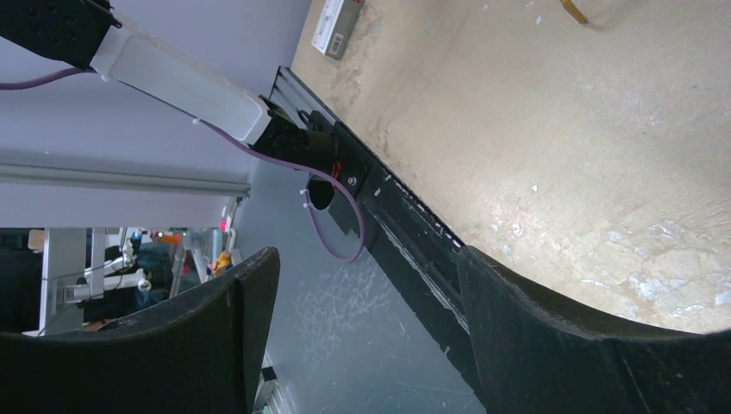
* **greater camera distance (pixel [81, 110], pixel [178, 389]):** pixel [81, 110]
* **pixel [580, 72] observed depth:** 0.333 m
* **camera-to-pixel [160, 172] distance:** 0.803 m
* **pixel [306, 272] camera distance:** 0.682 m
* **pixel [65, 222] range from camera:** 0.797 m
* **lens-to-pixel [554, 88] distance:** 0.351 m
